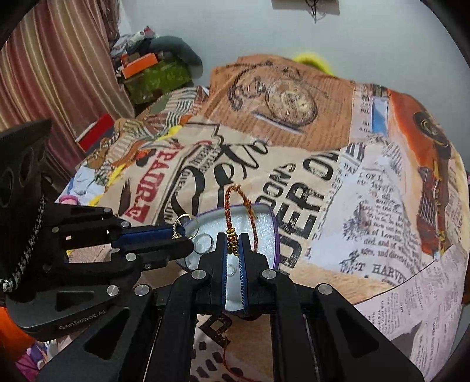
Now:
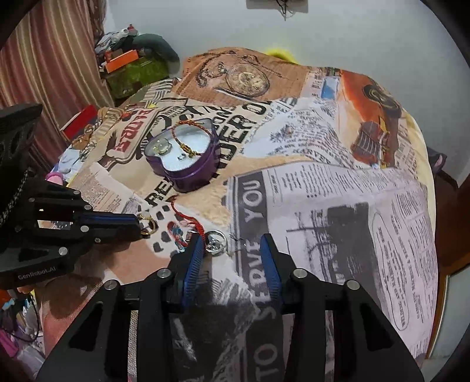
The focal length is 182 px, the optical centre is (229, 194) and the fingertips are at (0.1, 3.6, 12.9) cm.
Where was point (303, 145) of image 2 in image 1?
[384, 255]
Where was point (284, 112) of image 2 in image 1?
[353, 174]
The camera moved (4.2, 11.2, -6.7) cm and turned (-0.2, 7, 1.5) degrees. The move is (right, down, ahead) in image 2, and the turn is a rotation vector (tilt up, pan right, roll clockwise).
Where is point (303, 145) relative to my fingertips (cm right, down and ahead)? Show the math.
Match in image 1: (384, 255)
Lens distortion: too large to triangulate
Estimated depth: about 20.0 cm
Right of the camera: about 9.0 cm
Down from the camera: about -5.9 cm
From the fingertips = (right, down, depth) - fingertips = (9.0, -5.9, 20.0) - (0.1, 3.6, 12.9) = (8.9, -9.5, 7.1) cm
Would closing now pinch that exact spot? no
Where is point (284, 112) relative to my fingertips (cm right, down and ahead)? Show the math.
Match in image 1: (353, 174)
Lens distortion: too large to triangulate
Estimated depth: about 28.8 cm
Right of the camera: about 9.9 cm
Down from the camera: about -14.4 cm
From the fingertips = (right, down, depth) - fingertips = (9.9, -14.4, 28.8) - (0.1, 3.6, 12.9) = (9.8, -18.0, 15.9) cm
Would closing now pinch that exact spot? no
